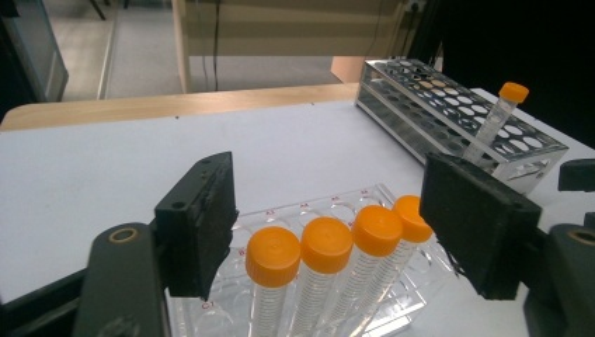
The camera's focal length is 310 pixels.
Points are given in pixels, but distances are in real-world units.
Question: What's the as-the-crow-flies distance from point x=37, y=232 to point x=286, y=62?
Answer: 242.4 centimetres or so.

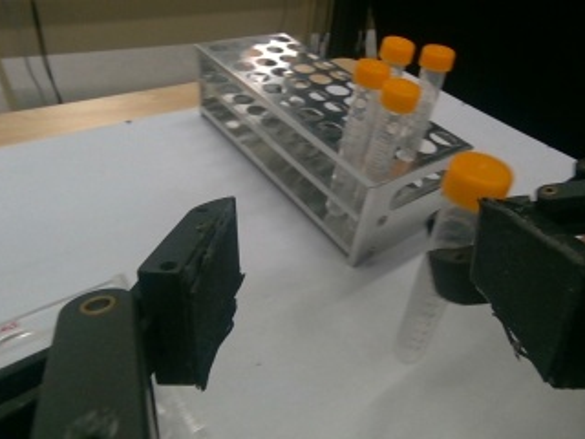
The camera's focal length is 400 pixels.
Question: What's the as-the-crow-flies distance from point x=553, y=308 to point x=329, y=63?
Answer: 34.1 centimetres or so.

